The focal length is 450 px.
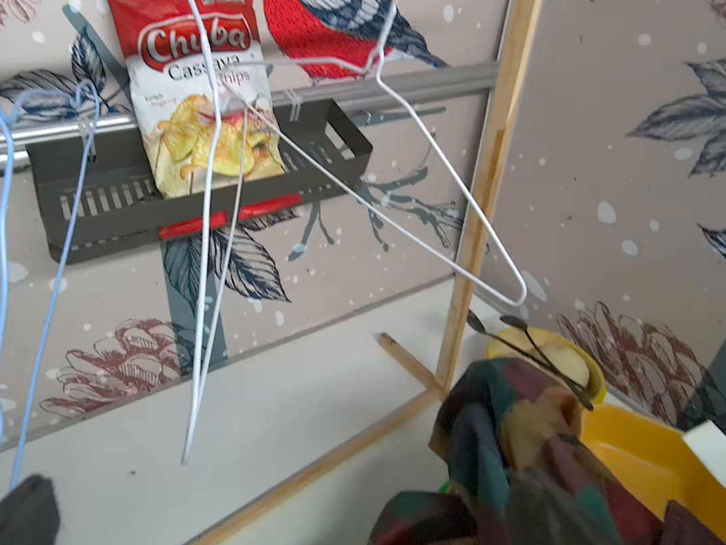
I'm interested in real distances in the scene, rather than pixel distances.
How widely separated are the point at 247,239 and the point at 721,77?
26.92 inches

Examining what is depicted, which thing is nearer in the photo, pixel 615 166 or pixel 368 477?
pixel 368 477

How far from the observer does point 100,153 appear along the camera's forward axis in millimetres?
480

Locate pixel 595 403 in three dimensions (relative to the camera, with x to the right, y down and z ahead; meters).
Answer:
(0.316, 0.169, 0.739)

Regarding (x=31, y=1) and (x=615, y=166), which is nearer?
(x=31, y=1)

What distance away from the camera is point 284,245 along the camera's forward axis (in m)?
0.811

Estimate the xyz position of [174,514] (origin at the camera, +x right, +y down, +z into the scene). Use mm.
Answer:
(-244, 289, 568)

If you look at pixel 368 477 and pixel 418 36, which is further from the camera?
pixel 418 36

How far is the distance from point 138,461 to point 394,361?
442 millimetres

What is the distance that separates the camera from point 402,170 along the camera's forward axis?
909 mm

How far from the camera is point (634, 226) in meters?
0.814

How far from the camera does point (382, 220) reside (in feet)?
3.082

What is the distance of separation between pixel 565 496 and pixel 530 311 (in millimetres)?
978

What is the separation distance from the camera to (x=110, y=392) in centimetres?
70.0

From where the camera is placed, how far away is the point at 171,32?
479mm

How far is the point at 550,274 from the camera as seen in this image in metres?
0.961

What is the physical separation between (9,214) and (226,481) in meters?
0.438
